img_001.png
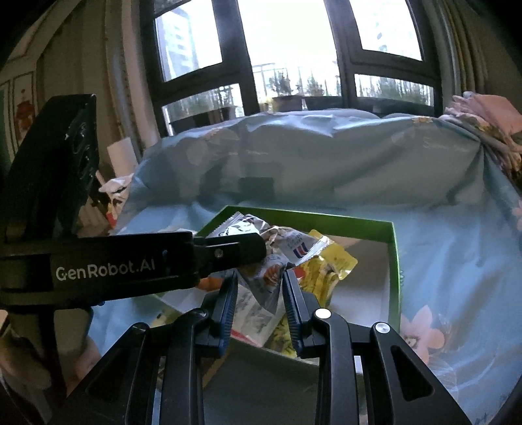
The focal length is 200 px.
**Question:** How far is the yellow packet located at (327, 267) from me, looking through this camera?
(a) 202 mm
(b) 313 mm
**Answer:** (a) 202 mm

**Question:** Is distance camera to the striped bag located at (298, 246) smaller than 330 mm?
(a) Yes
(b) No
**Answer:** (a) Yes

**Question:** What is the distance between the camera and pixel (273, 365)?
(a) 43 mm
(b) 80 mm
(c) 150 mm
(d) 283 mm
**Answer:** (c) 150 mm

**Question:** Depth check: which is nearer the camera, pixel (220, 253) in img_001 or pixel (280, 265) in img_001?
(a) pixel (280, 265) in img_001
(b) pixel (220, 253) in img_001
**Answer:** (b) pixel (220, 253) in img_001

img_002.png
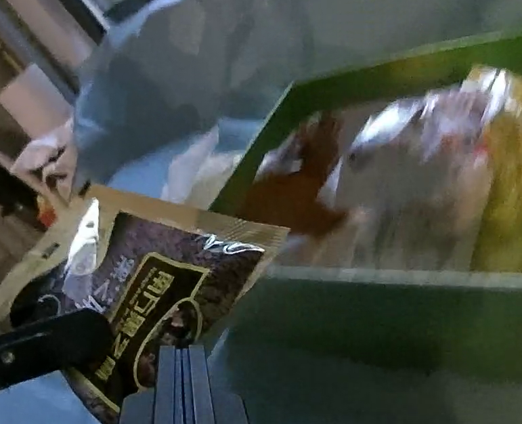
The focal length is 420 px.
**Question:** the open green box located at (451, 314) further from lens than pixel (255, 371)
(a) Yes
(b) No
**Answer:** (b) No

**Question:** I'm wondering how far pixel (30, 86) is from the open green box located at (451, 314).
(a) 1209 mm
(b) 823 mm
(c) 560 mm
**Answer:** (a) 1209 mm

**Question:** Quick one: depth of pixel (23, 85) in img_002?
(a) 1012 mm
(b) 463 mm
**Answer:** (a) 1012 mm

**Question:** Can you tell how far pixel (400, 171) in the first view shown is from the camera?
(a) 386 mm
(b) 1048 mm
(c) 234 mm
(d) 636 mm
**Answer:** (a) 386 mm

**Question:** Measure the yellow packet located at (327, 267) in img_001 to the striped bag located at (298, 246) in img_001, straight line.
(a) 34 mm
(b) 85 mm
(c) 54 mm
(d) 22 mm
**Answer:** (b) 85 mm

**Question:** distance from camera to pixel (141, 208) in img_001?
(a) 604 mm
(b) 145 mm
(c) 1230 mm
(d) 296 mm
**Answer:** (a) 604 mm

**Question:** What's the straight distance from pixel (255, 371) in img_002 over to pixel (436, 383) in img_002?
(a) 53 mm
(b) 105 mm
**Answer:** (b) 105 mm

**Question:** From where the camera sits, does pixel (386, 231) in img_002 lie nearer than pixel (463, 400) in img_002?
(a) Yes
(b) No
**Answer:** (b) No

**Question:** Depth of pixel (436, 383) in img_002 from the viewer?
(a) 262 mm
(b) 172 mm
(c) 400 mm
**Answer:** (b) 172 mm

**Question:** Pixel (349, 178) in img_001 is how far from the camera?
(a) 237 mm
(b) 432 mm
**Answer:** (b) 432 mm

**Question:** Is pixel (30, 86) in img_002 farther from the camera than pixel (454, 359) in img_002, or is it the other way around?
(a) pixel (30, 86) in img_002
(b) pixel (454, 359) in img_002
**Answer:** (a) pixel (30, 86) in img_002

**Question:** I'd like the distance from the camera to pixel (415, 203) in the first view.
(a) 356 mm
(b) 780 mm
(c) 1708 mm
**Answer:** (a) 356 mm

